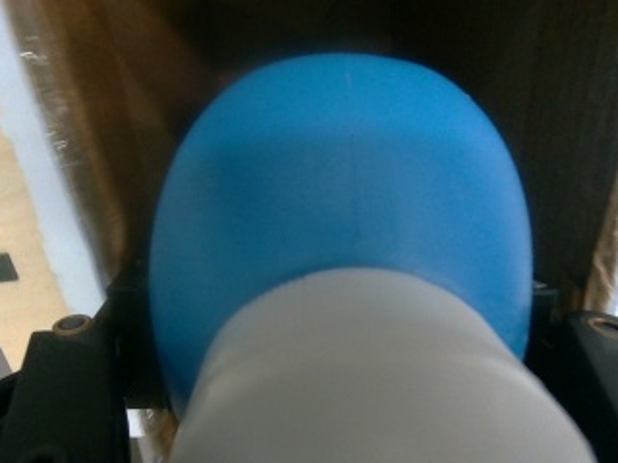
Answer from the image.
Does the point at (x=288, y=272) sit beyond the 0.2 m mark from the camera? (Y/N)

N

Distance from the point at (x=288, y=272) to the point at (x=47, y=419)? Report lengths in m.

I'd say 0.046 m.

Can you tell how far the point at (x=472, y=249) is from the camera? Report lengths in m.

Maybe 0.085 m.

